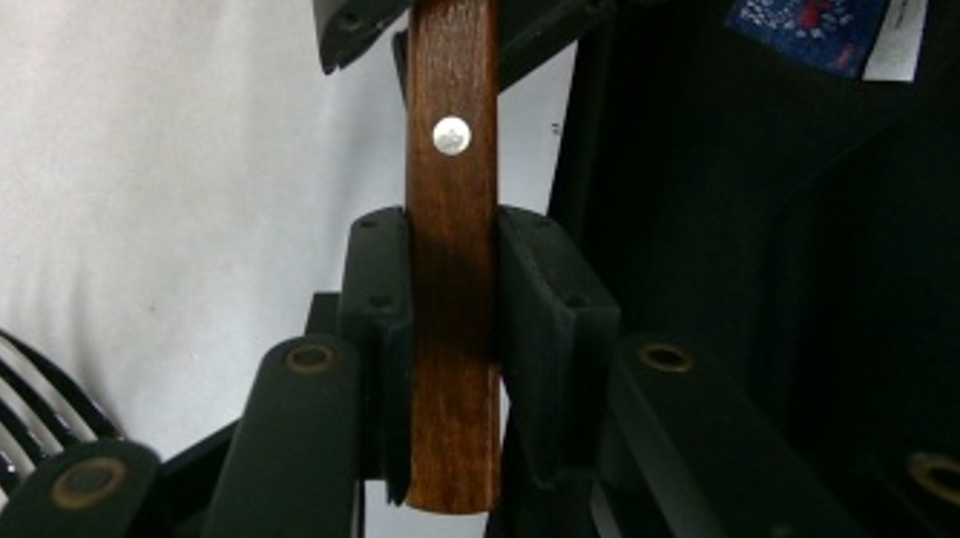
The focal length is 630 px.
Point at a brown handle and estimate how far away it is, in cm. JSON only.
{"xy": [452, 30], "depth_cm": 8.7}
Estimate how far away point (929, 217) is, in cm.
18.9
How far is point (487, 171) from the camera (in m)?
0.09
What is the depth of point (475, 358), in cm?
8.9
